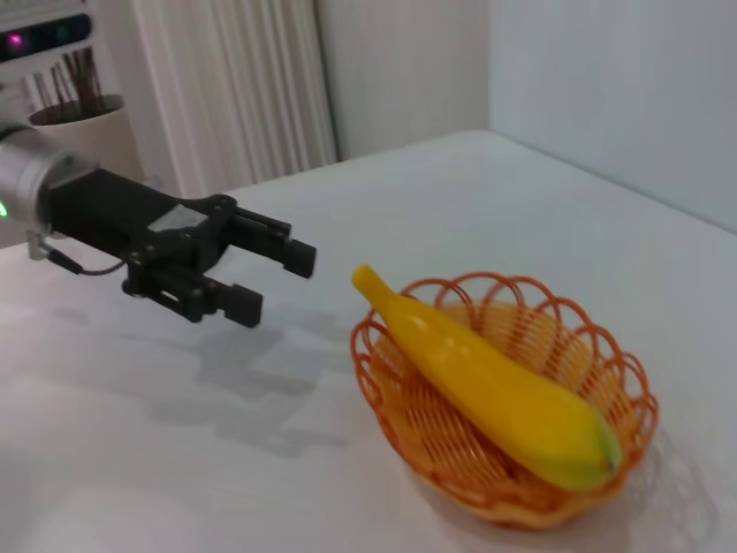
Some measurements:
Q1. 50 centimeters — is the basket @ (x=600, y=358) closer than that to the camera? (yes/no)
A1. yes

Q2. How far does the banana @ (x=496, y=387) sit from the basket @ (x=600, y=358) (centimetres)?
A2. 6.8 centimeters

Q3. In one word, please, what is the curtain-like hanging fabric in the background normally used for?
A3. Covering

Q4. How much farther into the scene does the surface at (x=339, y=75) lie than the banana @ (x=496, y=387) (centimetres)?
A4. 141.4 centimeters

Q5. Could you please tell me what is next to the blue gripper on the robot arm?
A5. The gripper is black, not blue.

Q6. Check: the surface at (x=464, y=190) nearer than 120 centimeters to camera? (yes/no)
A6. yes

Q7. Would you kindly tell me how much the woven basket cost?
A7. I'm sorry, but the photo can't show how much the basket cost.

